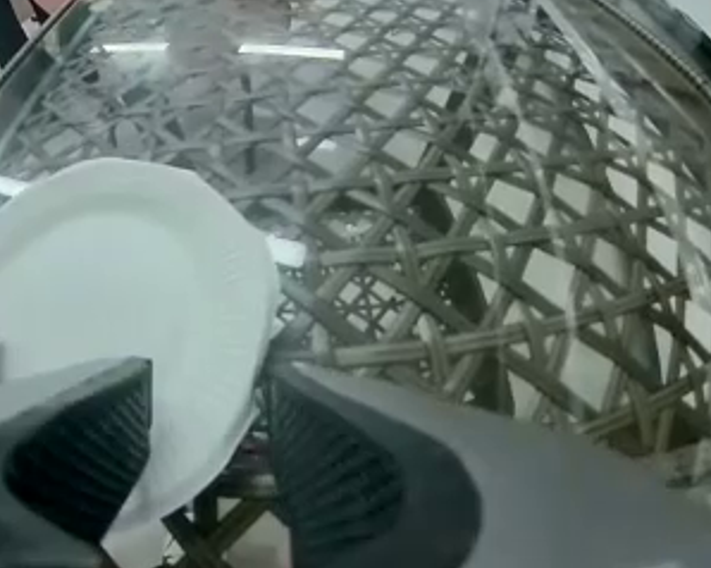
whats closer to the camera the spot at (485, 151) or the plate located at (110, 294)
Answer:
The spot at (485, 151) and the plate located at (110, 294) differ in depth, and the closer of them is the plate located at (110, 294).
